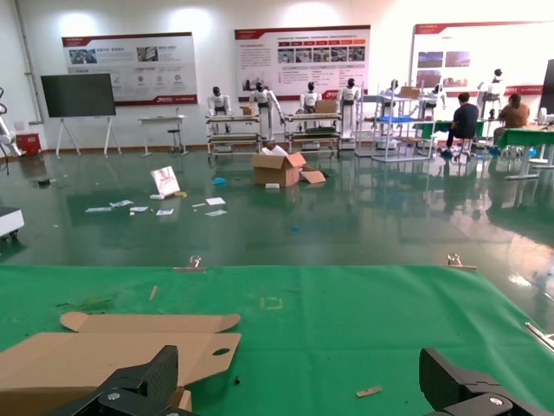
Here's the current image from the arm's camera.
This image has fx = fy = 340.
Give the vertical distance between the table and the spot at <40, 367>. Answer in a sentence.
Relative to the table, the height of the spot at <40, 367> is 3.2 cm.
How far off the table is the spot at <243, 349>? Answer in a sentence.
The spot at <243, 349> is 0.0 cm above the table.
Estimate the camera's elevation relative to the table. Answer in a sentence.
The camera is 34.8 cm above the table.
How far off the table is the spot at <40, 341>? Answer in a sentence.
Relative to the table, the height of the spot at <40, 341> is 1.8 cm.
